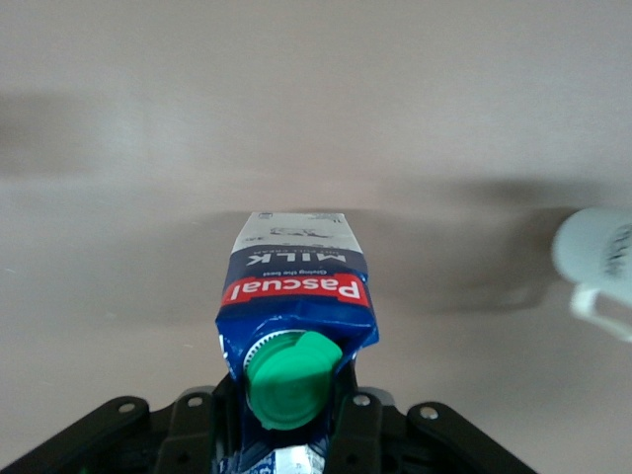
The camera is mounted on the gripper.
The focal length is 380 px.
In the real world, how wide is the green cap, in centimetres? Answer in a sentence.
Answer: Edge to edge, the green cap spans 2.9 centimeters.
